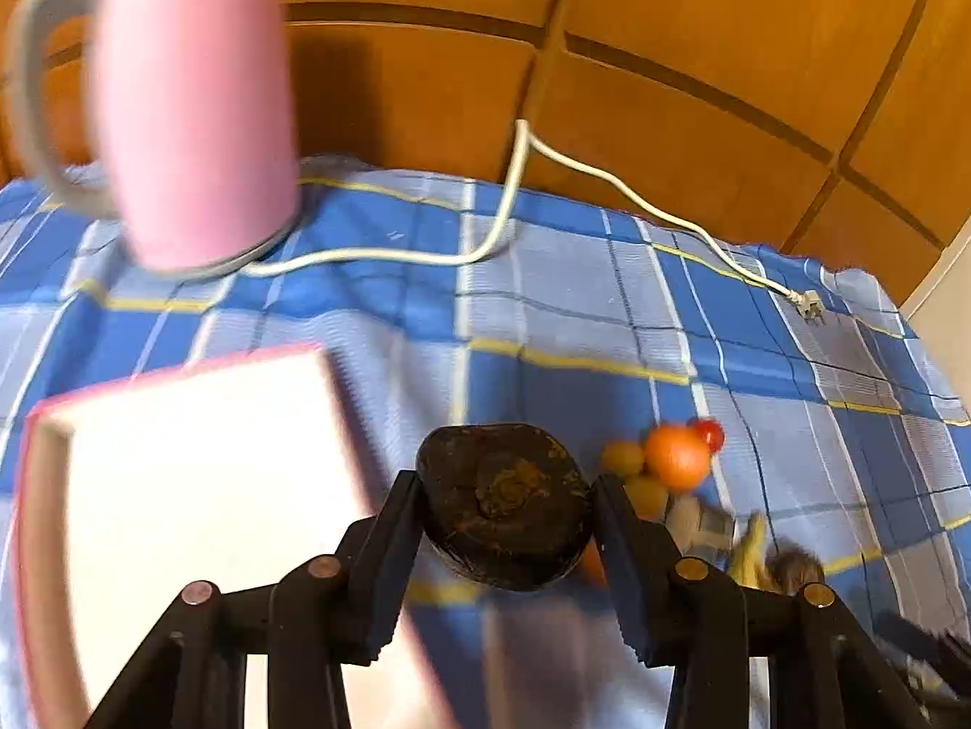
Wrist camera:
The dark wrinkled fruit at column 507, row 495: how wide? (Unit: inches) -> I'd estimate 1.7in.
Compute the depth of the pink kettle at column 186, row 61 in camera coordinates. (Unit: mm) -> Around 146mm.
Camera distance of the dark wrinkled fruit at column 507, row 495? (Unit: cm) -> I'd estimate 10.8cm.
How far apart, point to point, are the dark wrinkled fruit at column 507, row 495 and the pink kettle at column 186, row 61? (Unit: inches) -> I get 10.3in.
